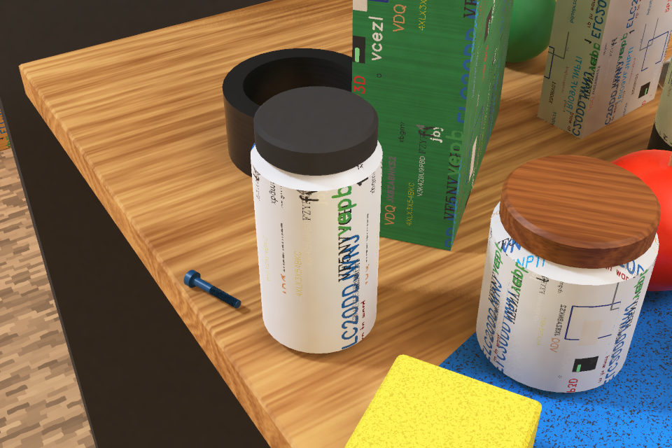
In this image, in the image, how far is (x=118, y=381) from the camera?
1.049m

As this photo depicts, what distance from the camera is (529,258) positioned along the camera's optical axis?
1.244 feet

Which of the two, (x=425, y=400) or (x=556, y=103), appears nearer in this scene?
(x=425, y=400)

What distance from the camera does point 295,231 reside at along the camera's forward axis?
38.7 cm

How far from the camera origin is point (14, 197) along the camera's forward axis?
2.034 metres

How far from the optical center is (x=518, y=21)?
2.125 ft

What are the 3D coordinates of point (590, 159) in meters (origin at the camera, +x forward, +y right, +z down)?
(0.410, 0.122, -0.031)

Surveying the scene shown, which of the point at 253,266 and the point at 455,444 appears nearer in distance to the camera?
the point at 455,444

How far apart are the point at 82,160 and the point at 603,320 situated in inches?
14.78

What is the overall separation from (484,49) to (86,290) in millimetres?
617

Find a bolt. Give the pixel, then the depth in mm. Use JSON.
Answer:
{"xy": [196, 281], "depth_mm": 477}

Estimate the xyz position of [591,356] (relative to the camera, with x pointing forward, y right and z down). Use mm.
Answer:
(399, 119, 62)

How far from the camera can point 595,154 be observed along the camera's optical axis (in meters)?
0.588

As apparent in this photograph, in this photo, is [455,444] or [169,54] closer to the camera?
[455,444]

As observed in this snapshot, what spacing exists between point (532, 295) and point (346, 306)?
9.0cm

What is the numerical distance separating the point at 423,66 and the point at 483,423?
0.604 feet

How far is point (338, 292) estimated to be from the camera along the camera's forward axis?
16.18 inches

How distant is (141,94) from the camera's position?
2.146 ft
